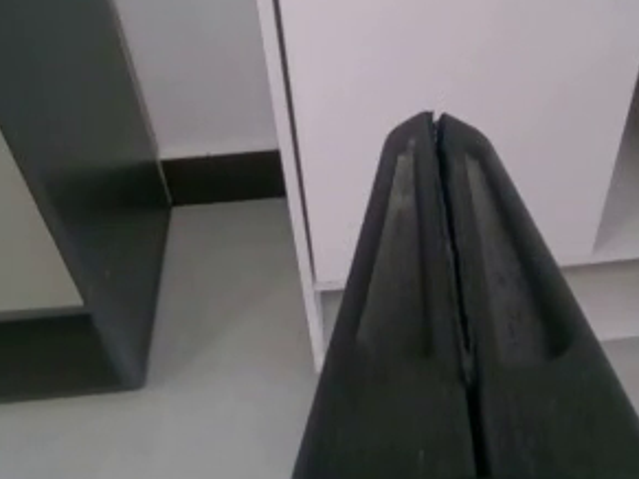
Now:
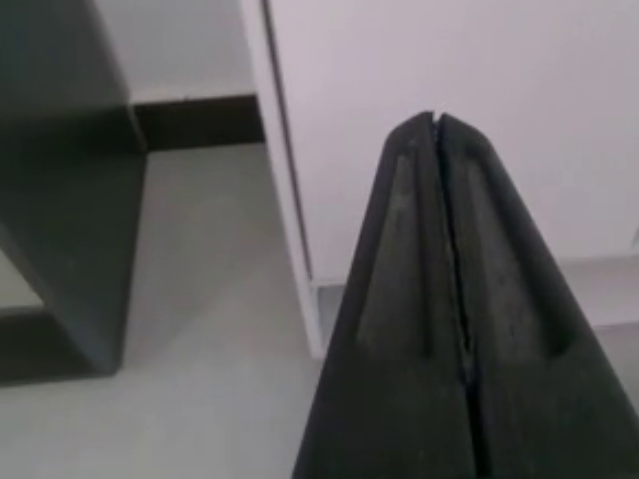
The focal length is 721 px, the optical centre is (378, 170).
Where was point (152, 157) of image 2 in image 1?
[176, 210]
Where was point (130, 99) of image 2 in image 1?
[159, 155]
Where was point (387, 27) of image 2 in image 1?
[372, 41]
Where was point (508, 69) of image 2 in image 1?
[469, 78]
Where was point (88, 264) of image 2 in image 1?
[122, 284]
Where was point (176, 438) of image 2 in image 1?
[194, 446]
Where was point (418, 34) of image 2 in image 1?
[396, 47]
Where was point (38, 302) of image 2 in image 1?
[82, 303]
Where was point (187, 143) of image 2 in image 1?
[208, 199]
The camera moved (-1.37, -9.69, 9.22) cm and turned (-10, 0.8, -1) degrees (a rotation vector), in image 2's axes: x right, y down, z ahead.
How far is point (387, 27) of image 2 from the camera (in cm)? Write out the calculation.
Match in image 1: (372, 41)
Lens distortion: small
Without the rotation = (372, 41) rotated by (10, -0.8, 1) degrees = (365, -95)
Parallax in y = -95 − 27 = -122 px
Pixels from centre = -95 − 170 = -265 px
Depth = (focal length × move down − pixels from centre × move ahead) / parallax = (721 × (-9.69) − (-265) × 9.22) / (-122) = (-6986.49 − (-2443.3)) / (-122) = -4543.19 / (-122) = 37.2 cm
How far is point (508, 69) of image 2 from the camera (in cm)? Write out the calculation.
Match in image 1: (469, 78)
Lens distortion: small
Without the rotation = (469, 78) rotated by (10, -0.8, 1) degrees = (465, -52)
Parallax in y = -52 − 69 = -121 px
Pixels from centre = -52 − 170 = -222 px
Depth = (focal length × move down − pixels from centre × move ahead) / parallax = (721 × (-9.69) − (-222) × 9.22) / (-121) = (-6986.49 − (-2046.84)) / (-121) = -4939.65 / (-121) = 40.8 cm
